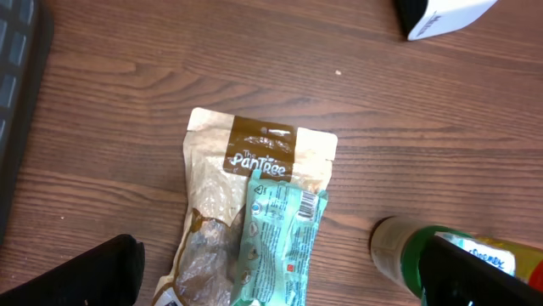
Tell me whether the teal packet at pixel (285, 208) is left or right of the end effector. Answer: right
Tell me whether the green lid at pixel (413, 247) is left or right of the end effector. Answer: right
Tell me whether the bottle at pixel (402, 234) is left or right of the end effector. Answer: right
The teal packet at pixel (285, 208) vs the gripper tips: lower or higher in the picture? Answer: higher
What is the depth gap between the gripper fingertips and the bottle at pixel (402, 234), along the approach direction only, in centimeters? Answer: approx. 11.9 centimeters
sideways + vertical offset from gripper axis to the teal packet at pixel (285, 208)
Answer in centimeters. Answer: right: 1.2 centimeters, down: 8.3 centimeters
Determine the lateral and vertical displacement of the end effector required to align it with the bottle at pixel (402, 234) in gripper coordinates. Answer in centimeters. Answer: right: 11.7 centimeters, down: 10.1 centimeters
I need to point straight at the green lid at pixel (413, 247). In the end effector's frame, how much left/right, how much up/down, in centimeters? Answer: right: 11.5 centimeters, down: 9.4 centimeters
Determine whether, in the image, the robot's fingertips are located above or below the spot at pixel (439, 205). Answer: below
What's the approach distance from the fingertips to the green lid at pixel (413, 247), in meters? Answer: approx. 0.096 meters
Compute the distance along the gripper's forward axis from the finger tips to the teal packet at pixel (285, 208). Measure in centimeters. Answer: approx. 13.3 centimeters
